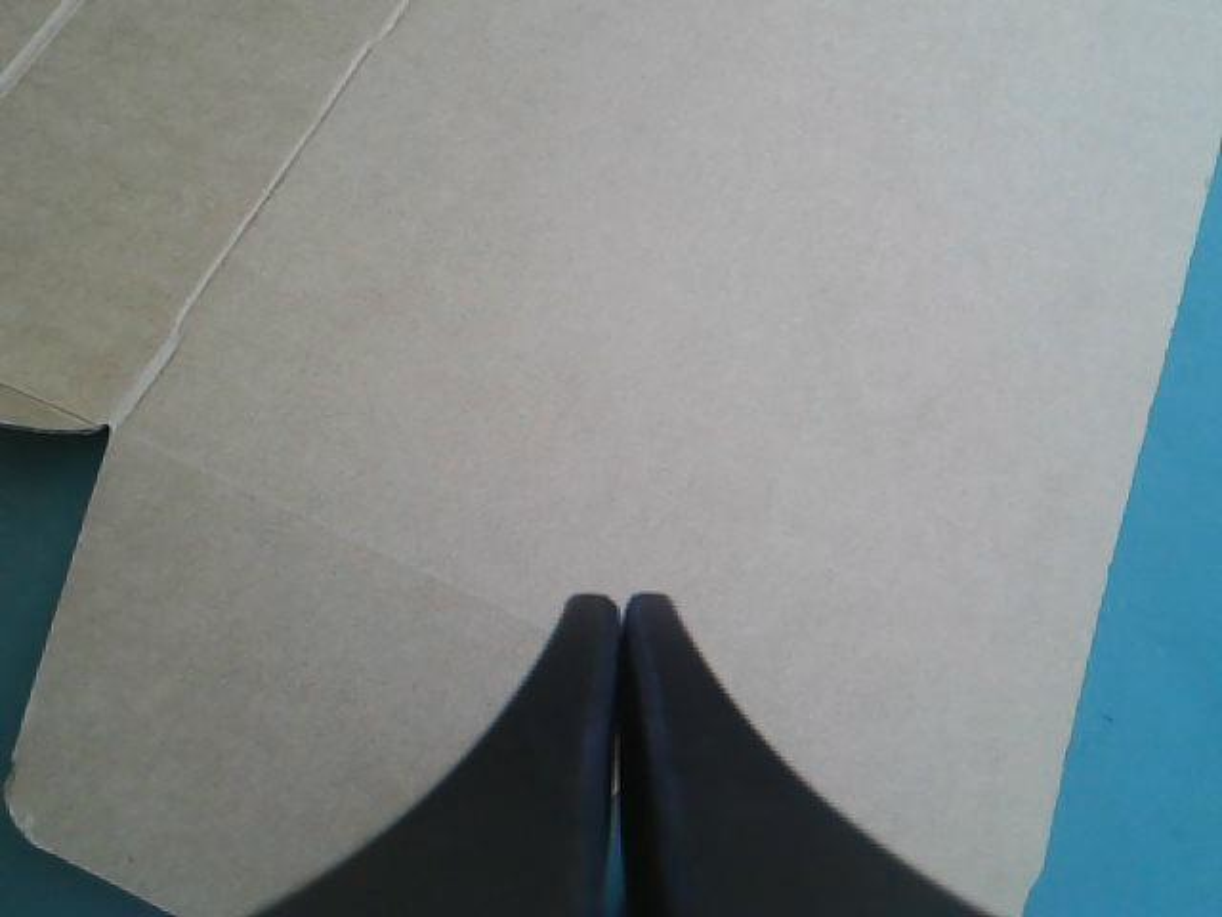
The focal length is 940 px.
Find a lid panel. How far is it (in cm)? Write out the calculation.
Pixel: (669, 287)
Edges: (107, 458), (1135, 458)
Span in pixels = 1135 - 107 = 1028 px
Actual span ~ 30.6 cm
Depth = focal length * actual span / span in pixels = 940 * 30.6 / 1028 = 28.0 cm
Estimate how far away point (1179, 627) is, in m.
0.28
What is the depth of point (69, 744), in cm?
24.4
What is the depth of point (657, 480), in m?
0.28
